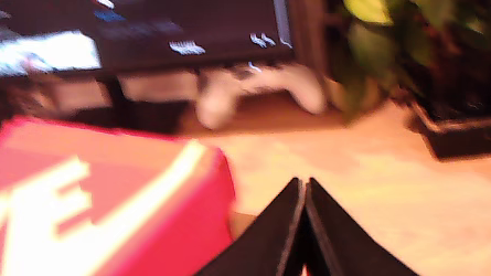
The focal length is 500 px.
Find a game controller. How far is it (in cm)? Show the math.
Position in the image: (257, 89)
Opposite edges: (195, 102), (320, 83)
Size in the image = √((320 − 195)² + (102 − 83)²) = 126 px
Physical size ≈ 16.3 cm
Distance = focal length × physical size ÷ size in the image = 500 × 16.3 ÷ 126 = 64.7 cm
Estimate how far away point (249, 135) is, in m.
0.599
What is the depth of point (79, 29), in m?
0.521
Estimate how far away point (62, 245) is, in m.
0.299
